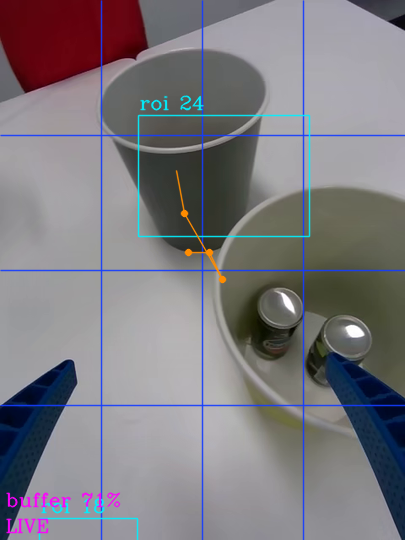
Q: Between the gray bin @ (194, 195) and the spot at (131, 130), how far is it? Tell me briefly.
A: It's about 13.7cm.
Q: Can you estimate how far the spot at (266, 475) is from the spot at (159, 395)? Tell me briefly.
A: Just about 15.9cm.
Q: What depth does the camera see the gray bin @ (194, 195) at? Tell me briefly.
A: About 41.7cm from the camera.
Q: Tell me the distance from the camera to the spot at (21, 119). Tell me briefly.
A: 76.5cm from the camera.
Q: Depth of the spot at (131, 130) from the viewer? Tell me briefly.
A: Maybe 45.5cm.
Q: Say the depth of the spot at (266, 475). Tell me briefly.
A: Roughly 37.9cm from the viewpoint.
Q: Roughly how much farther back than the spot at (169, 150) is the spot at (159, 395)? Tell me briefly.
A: Estimated 8.4cm.
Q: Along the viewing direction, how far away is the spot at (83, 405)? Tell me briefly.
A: Its depth is about 43.2cm.
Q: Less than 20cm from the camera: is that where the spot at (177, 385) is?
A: Nope.
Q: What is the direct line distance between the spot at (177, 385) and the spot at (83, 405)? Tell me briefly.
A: It comes to 12.4cm.
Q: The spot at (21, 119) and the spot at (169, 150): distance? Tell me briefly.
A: Roughly 61.1cm.
